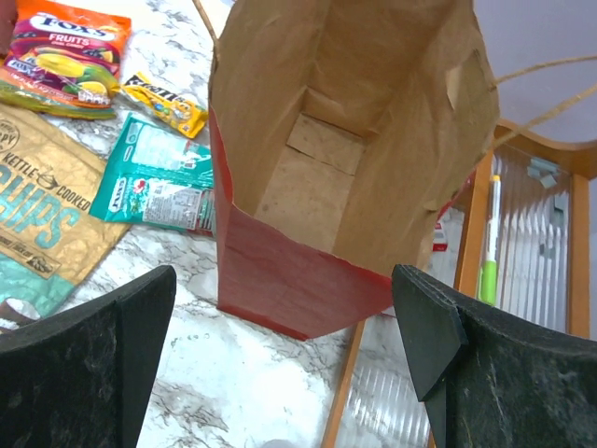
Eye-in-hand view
**Question:** Does the camera see the green pen seen at (x=488, y=251) at a greater distance than the point at (x=257, y=286)? Return a boolean.
**Answer:** True

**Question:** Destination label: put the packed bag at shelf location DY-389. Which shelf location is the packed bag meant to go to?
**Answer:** The packed bag should go to shelf location DY-389.

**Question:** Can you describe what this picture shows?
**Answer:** An open, empty paper bag with twisted handles stands between black gripper fingers on a marble-look surface, with snack packets to its left and a wood-framed tray holding a marker to its right.

**Question:** How far off is the green pen seen at (x=488, y=251) from the point at (x=297, y=205)? Roughly is fine.
**Answer:** It's about 241 millimeters.

**Question:** If you measured from the camera, would the point at (x=440, y=156) or the point at (x=281, y=340) be closer?
**Answer:** The point at (x=440, y=156) is nearer.

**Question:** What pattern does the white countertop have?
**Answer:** Grey marble-like veining

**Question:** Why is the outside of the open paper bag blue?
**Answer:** The outside of the paper bag is red, not blue.

